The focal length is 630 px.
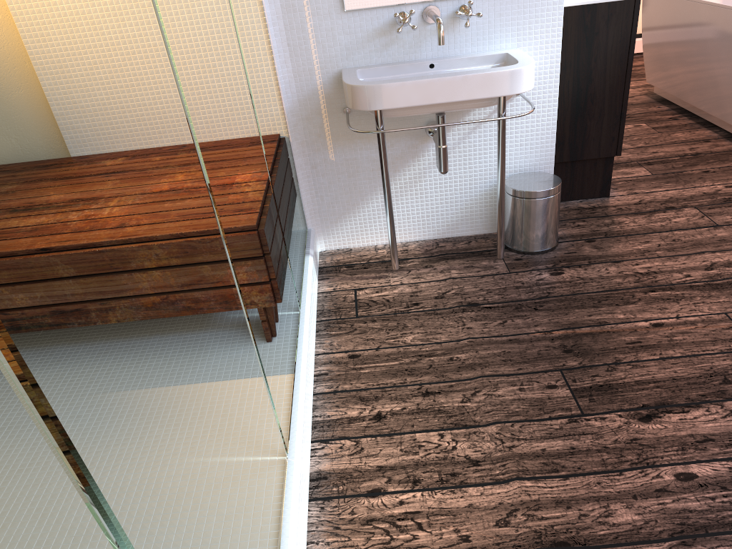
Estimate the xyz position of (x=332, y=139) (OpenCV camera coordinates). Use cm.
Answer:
(-13, -63, 250)

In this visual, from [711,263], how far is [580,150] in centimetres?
78

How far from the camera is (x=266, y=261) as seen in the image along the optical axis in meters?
1.58

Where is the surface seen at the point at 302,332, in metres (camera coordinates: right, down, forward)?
(-0.20, 0.10, 2.01)

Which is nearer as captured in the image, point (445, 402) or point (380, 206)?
point (445, 402)

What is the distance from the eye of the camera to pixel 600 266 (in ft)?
7.93

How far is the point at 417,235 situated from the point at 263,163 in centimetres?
114

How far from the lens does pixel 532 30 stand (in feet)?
7.59

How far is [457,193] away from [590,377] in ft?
3.51

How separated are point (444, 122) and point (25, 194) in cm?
185

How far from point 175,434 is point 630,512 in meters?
1.14

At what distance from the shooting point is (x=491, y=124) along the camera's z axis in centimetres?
249

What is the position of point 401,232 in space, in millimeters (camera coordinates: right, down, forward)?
(154, -292, 2750)

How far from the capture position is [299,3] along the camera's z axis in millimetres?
2233

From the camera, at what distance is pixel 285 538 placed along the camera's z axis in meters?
1.35

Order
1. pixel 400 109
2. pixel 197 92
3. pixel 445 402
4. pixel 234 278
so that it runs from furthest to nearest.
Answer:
pixel 400 109, pixel 445 402, pixel 234 278, pixel 197 92

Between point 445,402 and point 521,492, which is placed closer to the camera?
point 521,492

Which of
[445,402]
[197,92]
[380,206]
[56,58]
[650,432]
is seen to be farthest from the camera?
[380,206]

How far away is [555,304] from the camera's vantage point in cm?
223

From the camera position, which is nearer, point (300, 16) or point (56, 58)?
point (56, 58)

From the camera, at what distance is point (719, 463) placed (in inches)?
61.3

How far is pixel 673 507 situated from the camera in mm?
1465

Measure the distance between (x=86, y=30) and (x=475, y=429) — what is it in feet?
4.54
